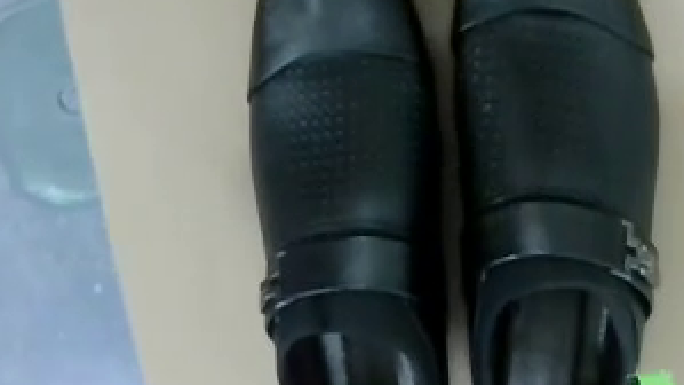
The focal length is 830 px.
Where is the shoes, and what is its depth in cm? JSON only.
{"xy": [348, 182], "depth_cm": 33.1}
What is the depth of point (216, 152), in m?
0.42
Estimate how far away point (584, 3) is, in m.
0.31
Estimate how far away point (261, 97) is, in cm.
36.4
